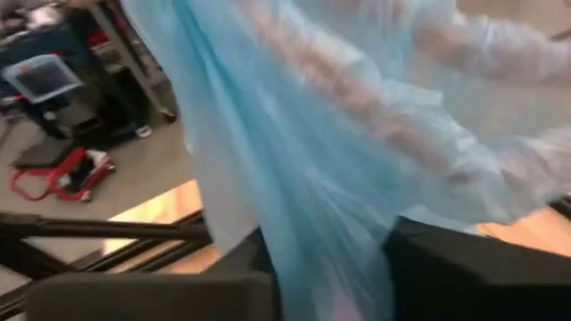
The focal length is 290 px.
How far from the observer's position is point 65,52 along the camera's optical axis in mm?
1730

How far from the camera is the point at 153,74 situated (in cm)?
208.7

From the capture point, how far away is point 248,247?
2.76 inches

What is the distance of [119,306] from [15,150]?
11.693 feet

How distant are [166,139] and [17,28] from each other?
1043 mm

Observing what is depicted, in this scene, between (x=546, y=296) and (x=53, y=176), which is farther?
(x=53, y=176)

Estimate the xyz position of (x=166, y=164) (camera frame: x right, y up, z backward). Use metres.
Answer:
(-0.817, -0.017, -1.955)

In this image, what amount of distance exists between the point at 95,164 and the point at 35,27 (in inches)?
34.09

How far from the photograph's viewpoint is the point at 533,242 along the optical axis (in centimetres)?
40.4

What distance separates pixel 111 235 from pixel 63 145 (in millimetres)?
1803

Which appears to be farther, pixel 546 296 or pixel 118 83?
pixel 118 83

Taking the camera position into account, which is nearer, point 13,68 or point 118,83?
point 13,68

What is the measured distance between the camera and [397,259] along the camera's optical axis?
6.2cm

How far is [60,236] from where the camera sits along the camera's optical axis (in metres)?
0.40

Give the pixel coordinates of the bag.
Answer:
(294, 160)

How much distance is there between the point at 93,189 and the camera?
1.96 metres

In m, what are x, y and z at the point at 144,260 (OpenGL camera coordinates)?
(-0.265, -0.184, -0.534)

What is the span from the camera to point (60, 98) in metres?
1.98
